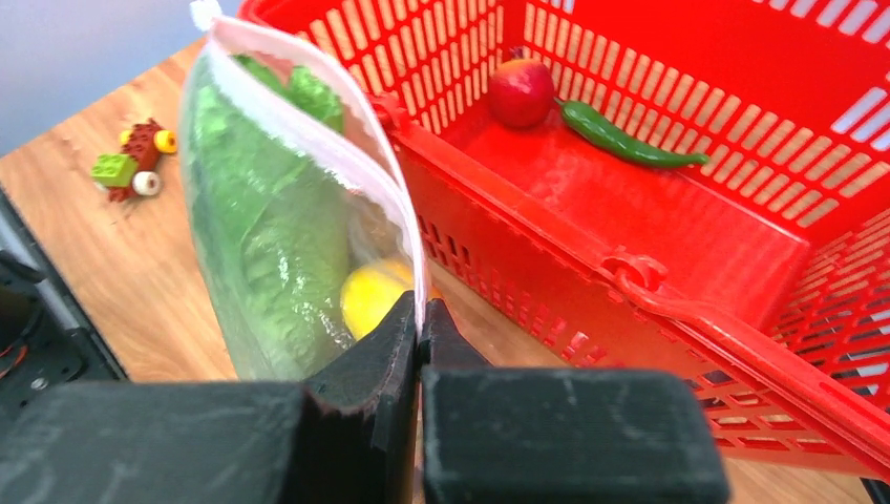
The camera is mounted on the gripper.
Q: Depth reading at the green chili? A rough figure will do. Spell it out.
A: twenty inches
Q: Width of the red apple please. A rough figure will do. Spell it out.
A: three inches
